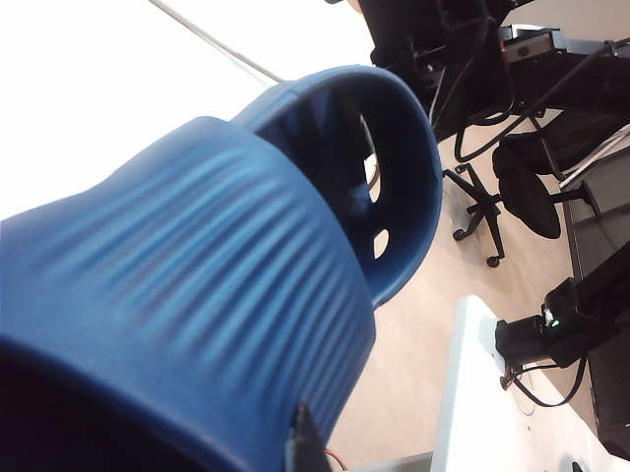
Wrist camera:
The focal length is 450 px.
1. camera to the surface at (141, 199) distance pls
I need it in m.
I'd estimate 0.094 m.
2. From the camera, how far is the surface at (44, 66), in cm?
It's about 30.7 cm away.
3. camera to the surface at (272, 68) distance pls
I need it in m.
The camera is 0.515 m from the surface at (272, 68).
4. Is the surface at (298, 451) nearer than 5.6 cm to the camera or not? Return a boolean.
false
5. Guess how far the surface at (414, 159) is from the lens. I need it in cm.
Around 17.2 cm.
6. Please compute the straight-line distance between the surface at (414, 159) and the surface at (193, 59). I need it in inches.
Straight line: 12.8 in.
